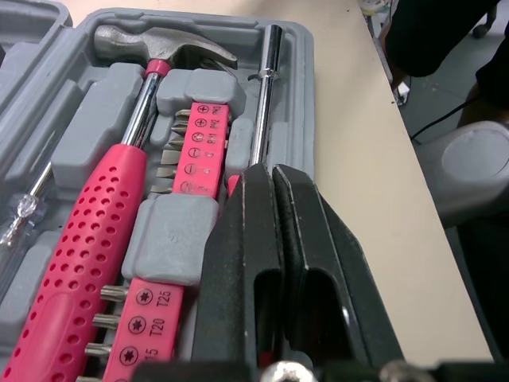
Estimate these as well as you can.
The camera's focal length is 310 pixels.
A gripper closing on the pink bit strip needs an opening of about 1.6 cm.
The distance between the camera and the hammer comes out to 15.6 cm.
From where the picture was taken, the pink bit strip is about 11.5 cm away.
